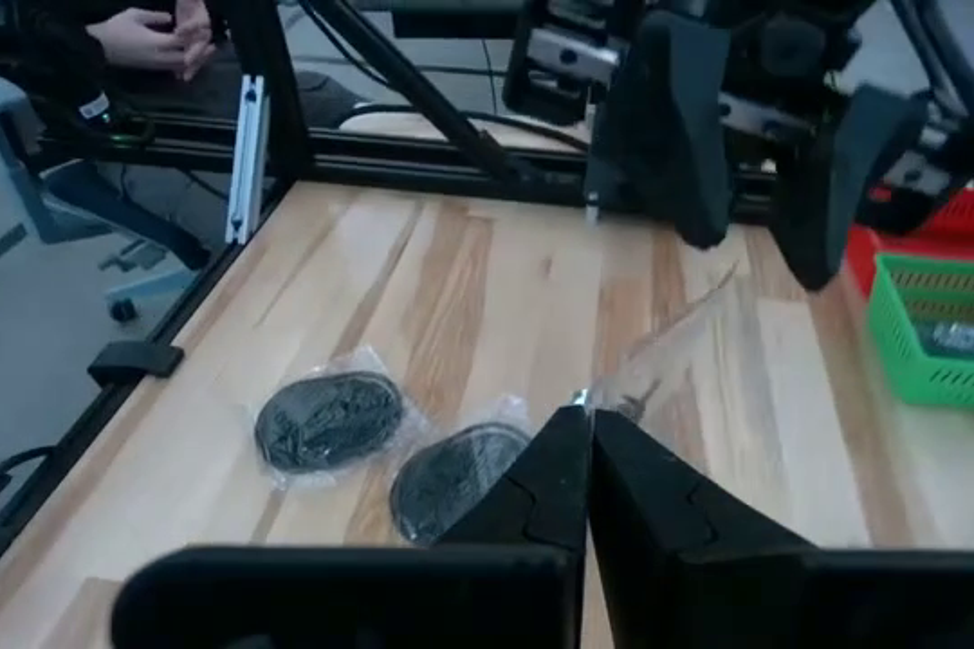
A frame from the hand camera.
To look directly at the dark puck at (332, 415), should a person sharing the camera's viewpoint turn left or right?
left

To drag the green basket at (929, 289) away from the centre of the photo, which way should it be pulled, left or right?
right

